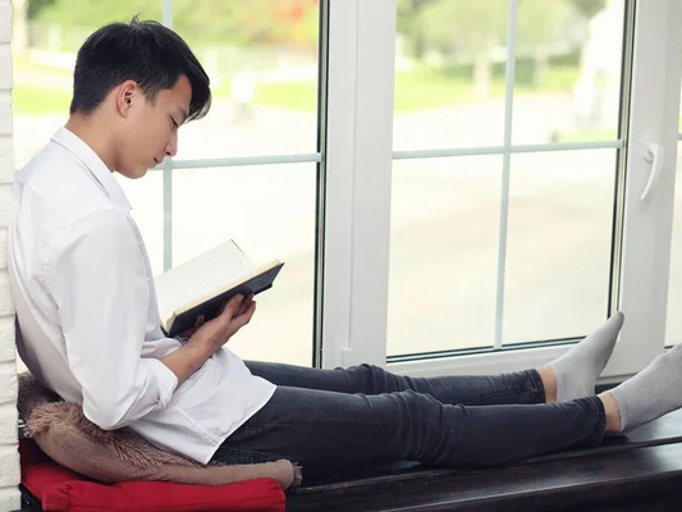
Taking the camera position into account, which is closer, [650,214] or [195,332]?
[195,332]

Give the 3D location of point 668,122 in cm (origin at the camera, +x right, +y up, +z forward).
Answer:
(82, 33, 463)

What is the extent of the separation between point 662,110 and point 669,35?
0.19m

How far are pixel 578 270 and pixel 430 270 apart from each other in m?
0.45

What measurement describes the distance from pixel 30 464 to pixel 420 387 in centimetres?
98

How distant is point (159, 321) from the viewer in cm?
335

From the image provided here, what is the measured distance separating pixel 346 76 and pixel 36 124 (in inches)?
28.0

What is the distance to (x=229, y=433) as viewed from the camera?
3.39m

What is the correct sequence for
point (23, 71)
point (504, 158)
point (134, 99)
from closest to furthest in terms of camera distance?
point (134, 99), point (23, 71), point (504, 158)

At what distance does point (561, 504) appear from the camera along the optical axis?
3719 millimetres

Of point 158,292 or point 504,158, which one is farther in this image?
point 504,158

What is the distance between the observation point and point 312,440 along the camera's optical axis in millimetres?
3511

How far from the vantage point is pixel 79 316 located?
2.98 m

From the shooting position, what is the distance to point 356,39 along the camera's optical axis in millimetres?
4081

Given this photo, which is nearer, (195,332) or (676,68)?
(195,332)

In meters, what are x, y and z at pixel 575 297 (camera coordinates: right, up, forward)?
(0.60, -0.11, 4.76)

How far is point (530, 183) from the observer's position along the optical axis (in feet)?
14.9

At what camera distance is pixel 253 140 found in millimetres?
4121

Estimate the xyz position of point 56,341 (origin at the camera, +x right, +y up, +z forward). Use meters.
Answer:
(-0.48, -0.14, 3.13)

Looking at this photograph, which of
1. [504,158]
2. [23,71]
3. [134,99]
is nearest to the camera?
[134,99]

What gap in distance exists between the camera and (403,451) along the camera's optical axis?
3.68 m

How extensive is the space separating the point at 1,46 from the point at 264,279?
63 cm

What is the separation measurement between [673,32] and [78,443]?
81.6 inches
